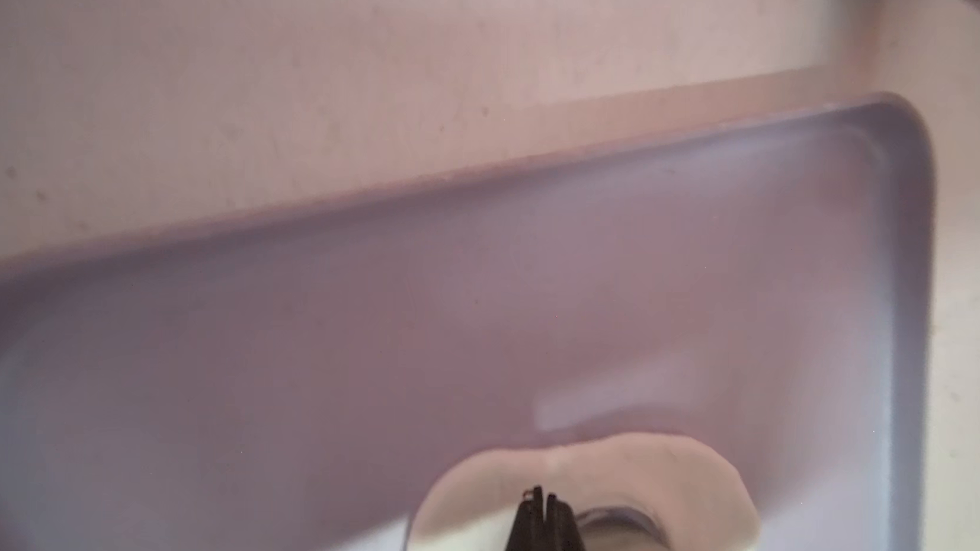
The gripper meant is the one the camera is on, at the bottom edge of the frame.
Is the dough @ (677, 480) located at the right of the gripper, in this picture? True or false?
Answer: true
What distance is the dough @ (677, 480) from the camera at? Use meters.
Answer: 0.133 metres
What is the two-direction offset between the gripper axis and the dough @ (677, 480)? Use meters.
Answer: right 0.046 metres, then down 0.022 metres
